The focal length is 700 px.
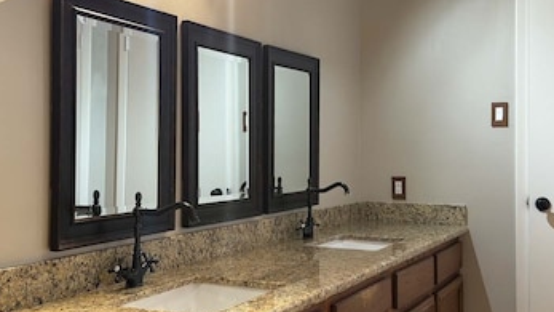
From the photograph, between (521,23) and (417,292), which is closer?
(417,292)

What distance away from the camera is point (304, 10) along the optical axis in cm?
318

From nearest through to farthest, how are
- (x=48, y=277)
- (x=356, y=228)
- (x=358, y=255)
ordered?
(x=48, y=277) < (x=358, y=255) < (x=356, y=228)

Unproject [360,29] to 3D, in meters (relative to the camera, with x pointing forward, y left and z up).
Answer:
(3.85, -0.46, 0.69)

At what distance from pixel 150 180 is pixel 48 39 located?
578mm

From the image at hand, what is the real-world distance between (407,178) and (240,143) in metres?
1.37

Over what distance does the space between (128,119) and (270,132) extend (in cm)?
92

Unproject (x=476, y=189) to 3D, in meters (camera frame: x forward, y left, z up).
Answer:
(3.59, -1.01, -0.17)

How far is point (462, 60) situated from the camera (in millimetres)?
3622

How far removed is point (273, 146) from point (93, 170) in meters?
1.12

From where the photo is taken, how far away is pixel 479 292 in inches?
141

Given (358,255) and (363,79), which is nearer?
(358,255)

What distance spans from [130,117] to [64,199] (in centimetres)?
37

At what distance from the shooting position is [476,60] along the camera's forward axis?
3.60 metres

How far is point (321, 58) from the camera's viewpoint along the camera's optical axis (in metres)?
3.38

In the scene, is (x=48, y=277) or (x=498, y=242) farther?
(x=498, y=242)

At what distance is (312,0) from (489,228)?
1.45 meters

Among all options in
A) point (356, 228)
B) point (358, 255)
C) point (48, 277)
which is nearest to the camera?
point (48, 277)

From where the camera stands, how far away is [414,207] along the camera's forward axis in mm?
3714

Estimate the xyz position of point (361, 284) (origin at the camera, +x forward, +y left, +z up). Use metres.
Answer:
(2.25, -0.27, -0.41)

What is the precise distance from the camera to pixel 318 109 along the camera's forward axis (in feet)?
10.8

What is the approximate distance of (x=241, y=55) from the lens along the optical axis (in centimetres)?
264

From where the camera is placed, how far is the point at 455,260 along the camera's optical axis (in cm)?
348
